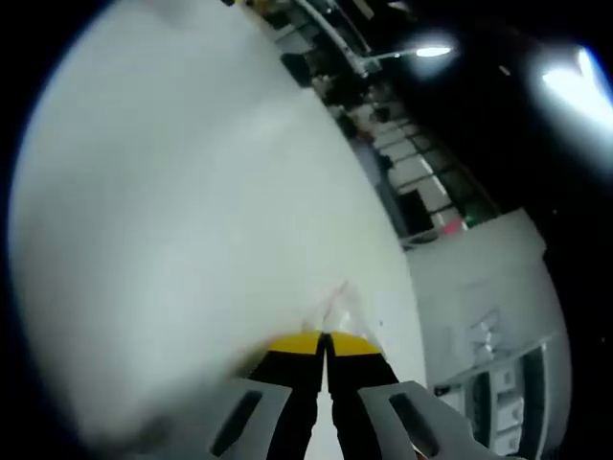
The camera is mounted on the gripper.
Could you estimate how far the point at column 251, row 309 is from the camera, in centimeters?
It's 9.9 centimeters away.
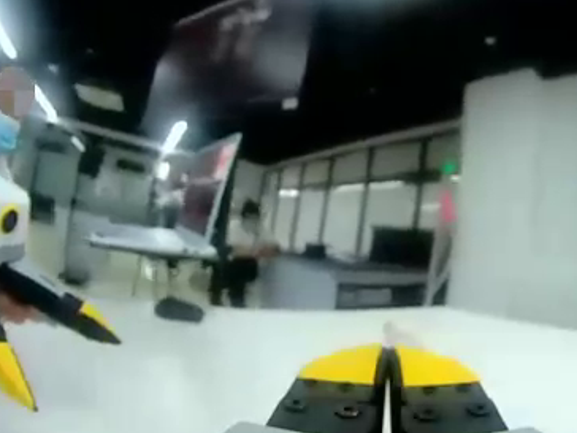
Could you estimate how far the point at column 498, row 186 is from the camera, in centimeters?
It's 293.1 centimeters away.
